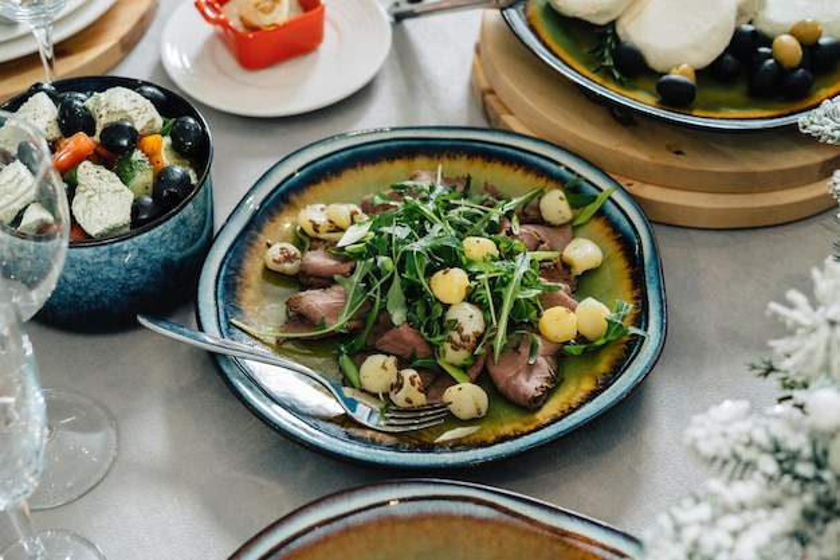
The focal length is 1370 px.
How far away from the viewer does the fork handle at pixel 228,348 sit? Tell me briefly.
Approximately 74.9 centimetres.
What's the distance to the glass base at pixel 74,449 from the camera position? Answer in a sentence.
It's 76.4 centimetres away.
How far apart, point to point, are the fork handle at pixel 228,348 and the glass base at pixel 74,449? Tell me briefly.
About 10.6 centimetres apart.
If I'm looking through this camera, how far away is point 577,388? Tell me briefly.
Depth: 76.4 centimetres.
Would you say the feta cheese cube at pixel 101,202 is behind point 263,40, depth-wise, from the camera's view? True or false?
false
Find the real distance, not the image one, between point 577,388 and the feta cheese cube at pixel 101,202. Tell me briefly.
Somewhere around 28.7 centimetres.
